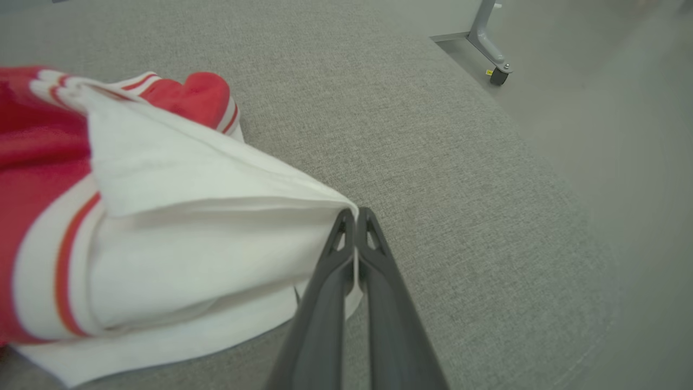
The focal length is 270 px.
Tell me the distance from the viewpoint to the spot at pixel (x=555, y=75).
~89.3 centimeters
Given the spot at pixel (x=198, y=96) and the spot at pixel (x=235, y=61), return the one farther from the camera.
the spot at pixel (x=235, y=61)
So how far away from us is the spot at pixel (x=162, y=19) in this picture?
~21.3 centimeters
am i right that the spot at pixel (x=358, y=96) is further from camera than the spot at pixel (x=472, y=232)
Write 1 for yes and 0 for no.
1
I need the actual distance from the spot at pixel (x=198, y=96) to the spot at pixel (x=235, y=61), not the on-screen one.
~8.0 centimeters
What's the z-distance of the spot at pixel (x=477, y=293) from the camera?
~12.5 centimeters
